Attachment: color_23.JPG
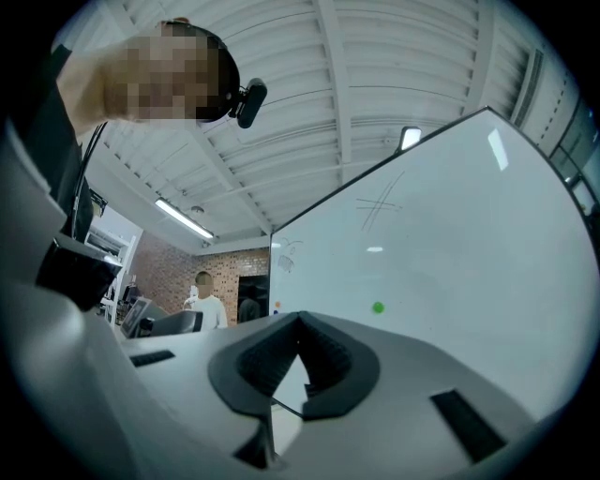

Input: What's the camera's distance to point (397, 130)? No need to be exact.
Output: 1.21 m
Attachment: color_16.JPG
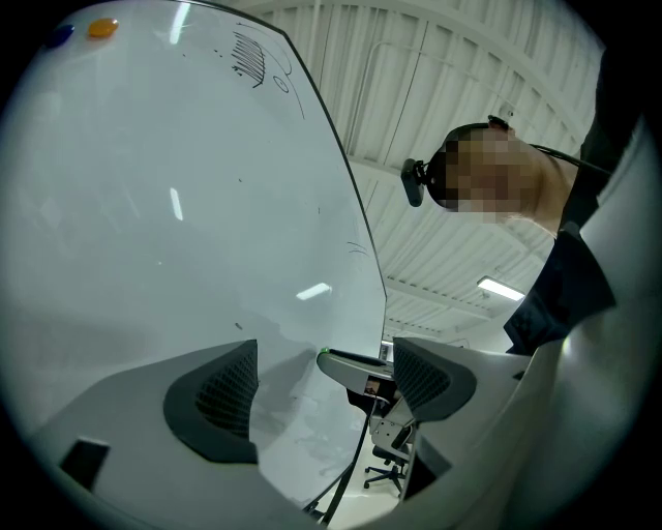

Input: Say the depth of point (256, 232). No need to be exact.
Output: 0.15 m
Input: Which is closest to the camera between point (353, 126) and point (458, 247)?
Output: point (353, 126)
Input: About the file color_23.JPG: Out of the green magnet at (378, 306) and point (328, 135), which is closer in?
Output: the green magnet at (378, 306)
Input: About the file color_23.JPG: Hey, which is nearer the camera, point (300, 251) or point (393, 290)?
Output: point (393, 290)
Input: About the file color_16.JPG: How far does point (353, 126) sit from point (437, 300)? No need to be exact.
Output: 3.08 m
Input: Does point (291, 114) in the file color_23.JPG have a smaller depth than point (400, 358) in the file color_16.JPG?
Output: no
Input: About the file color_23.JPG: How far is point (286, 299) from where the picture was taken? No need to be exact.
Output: 0.59 m
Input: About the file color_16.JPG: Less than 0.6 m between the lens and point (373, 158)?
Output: no
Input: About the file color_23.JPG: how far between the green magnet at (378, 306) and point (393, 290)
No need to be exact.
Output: 0.06 m
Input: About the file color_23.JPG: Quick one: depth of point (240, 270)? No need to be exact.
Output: 2.78 m
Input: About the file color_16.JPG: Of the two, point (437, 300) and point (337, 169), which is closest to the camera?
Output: point (337, 169)
